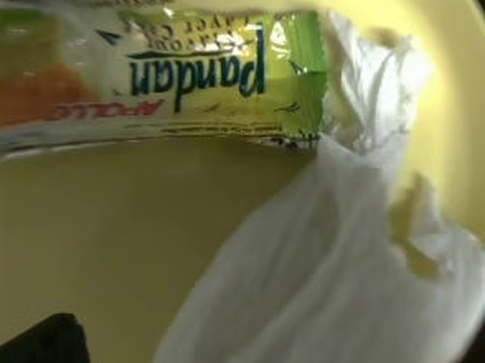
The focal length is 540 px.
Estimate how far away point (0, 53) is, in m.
0.149
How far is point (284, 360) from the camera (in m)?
0.120
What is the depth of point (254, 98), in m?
0.156
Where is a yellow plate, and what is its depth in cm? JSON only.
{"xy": [154, 215], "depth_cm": 15.9}
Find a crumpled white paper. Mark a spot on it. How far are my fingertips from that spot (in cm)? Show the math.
Where the fingertips would meet: pixel (298, 339), depth: about 9.5 cm
Crumpled white paper: pixel (334, 266), depth: about 12.8 cm
Ahead = object depth - fingertip depth = 12.8 - 9.5 = 3.3 cm
Right of the fingertips: about 0.8 cm
Down from the fingertips: about -0.6 cm
Distance = sqrt(ahead^2 + right^2 + down^2) = sqrt(3.3^2 + 0.8^2 + (-0.6)^2) = 3.4 cm
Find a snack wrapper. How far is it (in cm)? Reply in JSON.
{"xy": [71, 91], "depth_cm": 15.3}
